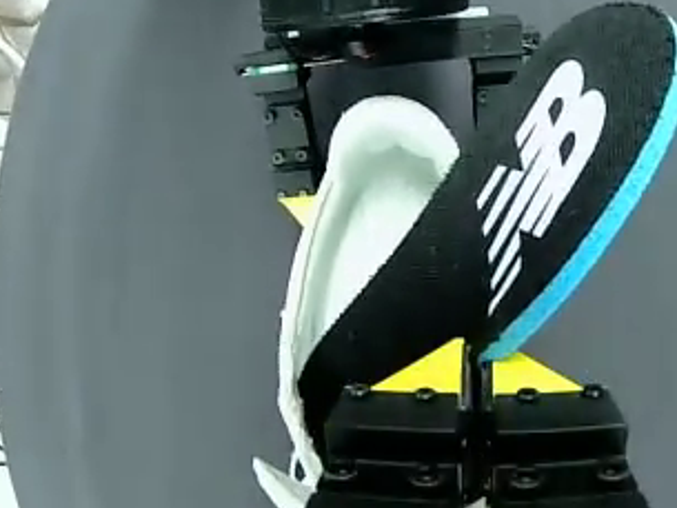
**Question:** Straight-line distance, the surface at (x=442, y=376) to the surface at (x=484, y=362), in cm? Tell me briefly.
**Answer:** Going straight from the surface at (x=442, y=376) to the surface at (x=484, y=362) covers 1.3cm.

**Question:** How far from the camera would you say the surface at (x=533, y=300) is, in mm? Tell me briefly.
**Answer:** Measured from the camera, the surface at (x=533, y=300) is 92mm away.

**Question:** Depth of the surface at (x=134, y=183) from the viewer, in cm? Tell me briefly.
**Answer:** Looking through the camera, the surface at (x=134, y=183) is about 31.7cm away.

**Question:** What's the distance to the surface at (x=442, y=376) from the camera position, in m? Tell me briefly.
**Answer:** In this image, the depth of the surface at (x=442, y=376) is roughly 0.099m.

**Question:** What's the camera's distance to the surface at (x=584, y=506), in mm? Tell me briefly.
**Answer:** In camera coordinates, the surface at (x=584, y=506) has a depth of 62mm.

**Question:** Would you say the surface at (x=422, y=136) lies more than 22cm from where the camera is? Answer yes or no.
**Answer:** no

